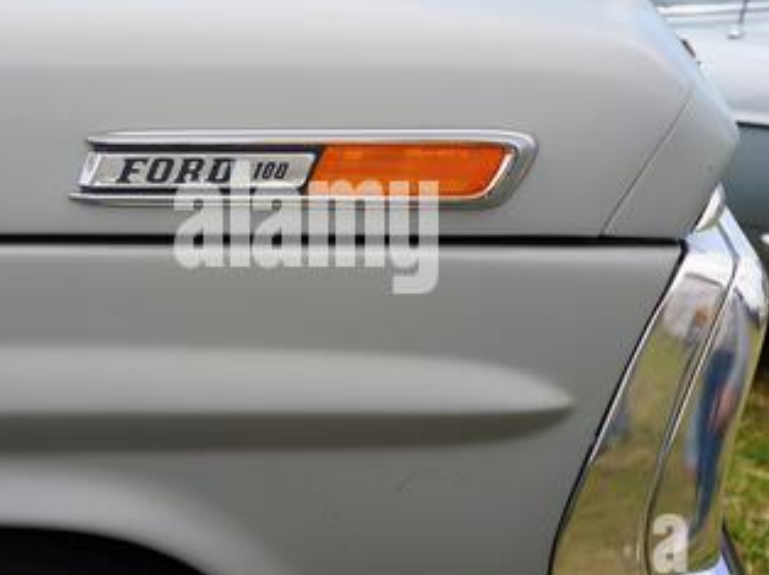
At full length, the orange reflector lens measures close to 124 mm.
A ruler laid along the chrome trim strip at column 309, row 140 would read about 287 mm.
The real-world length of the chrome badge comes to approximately 290 mm.
